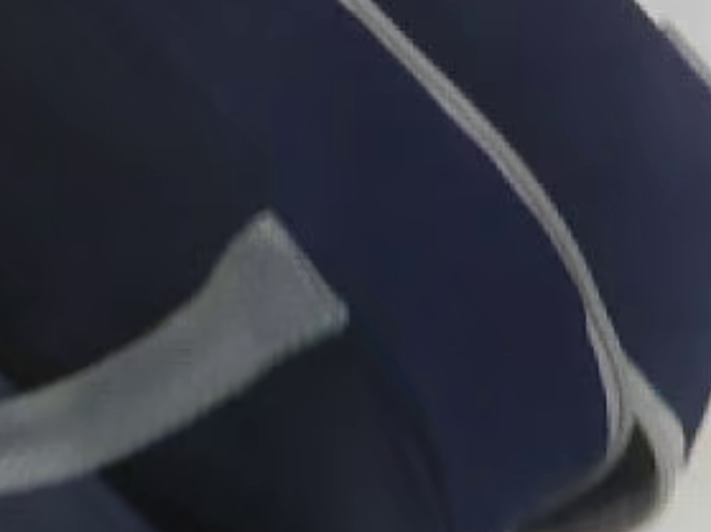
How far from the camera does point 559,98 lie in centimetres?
23.6

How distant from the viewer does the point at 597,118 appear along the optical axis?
9.40 inches

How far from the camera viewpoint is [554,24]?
24.2 centimetres

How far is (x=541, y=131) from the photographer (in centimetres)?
23.1
